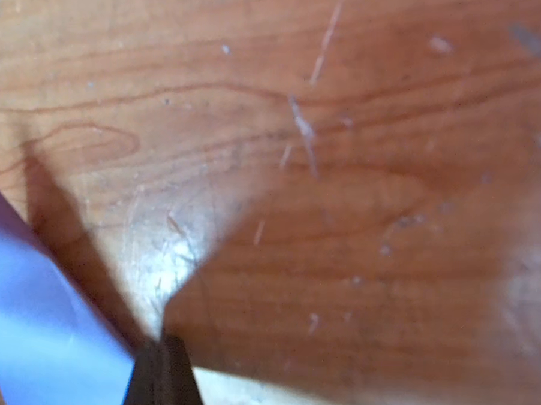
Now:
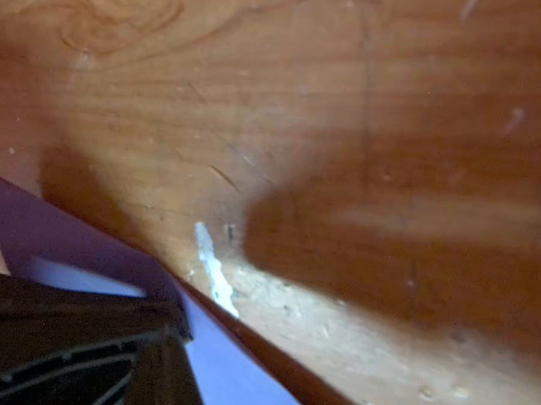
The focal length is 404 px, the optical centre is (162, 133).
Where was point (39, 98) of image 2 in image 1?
out of view
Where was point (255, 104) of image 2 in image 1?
[123, 302]
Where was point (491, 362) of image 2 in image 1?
out of view
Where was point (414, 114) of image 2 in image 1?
[243, 315]
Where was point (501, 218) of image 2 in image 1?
[326, 397]
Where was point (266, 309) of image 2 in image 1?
out of view
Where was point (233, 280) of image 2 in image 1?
out of view
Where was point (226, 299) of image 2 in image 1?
out of view
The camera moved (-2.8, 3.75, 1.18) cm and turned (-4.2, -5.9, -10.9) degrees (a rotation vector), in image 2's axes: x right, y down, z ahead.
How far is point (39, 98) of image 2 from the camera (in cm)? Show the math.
Same point in image 1: out of view, so can't triangulate
Depth ≈ 14.2 cm
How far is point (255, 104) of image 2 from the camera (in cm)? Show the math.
Same point in image 1: (123, 302)
Lens distortion: small, but non-square pixels can throw off triangulation
Depth ≈ 9.5 cm
